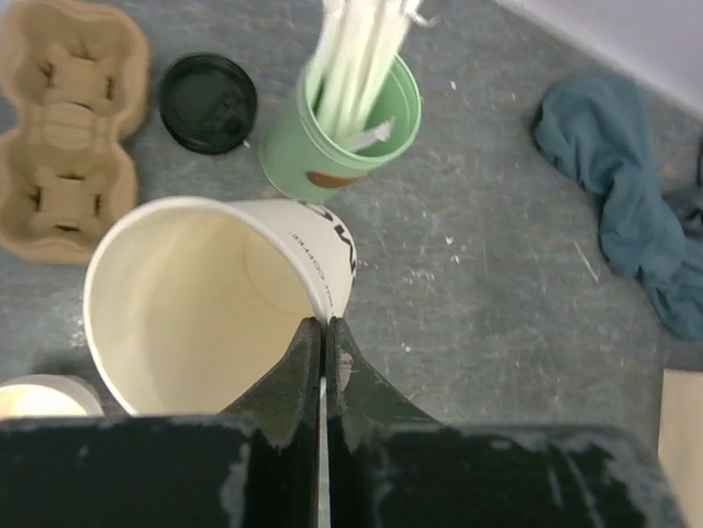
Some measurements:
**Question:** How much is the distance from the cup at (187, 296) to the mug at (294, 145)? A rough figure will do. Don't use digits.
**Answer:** Twenty-six centimetres

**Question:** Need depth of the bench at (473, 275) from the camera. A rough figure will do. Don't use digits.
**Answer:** Sixty centimetres

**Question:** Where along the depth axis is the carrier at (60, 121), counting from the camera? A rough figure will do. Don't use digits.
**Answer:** Thirty-six centimetres

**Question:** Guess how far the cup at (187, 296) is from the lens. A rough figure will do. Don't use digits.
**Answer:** Eighteen centimetres

